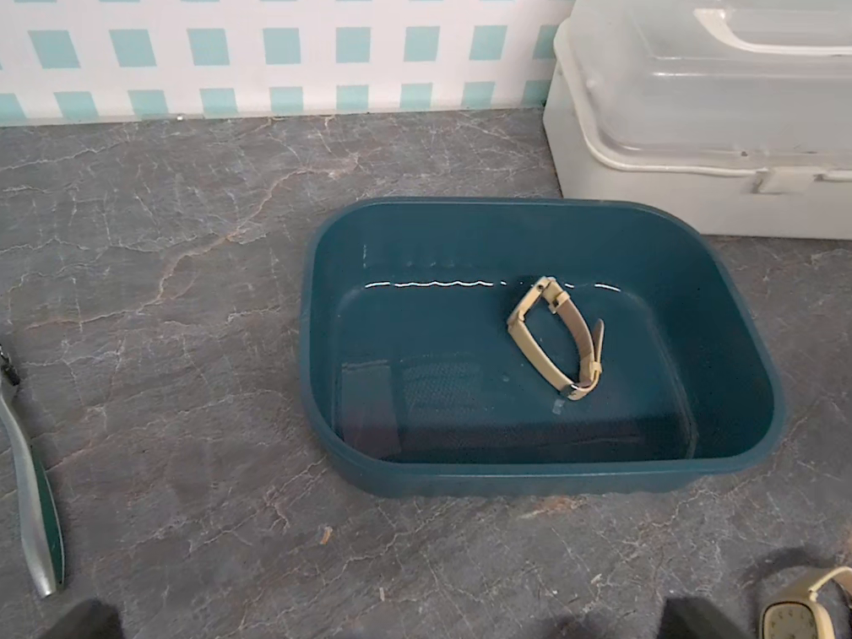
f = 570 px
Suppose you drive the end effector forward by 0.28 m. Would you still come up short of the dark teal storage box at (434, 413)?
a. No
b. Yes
a
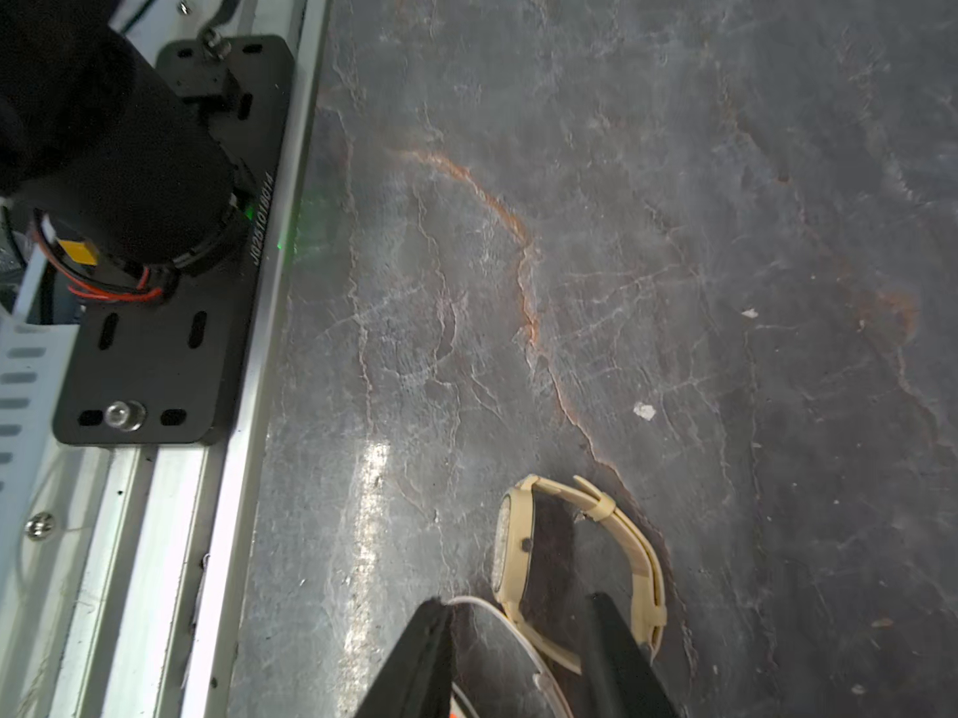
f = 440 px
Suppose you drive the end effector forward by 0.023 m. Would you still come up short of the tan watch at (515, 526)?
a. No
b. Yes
b
